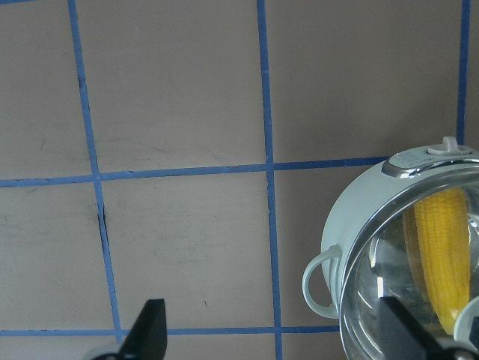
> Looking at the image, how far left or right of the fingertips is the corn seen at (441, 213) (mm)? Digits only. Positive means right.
198
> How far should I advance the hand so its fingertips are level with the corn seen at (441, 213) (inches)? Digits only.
8.0
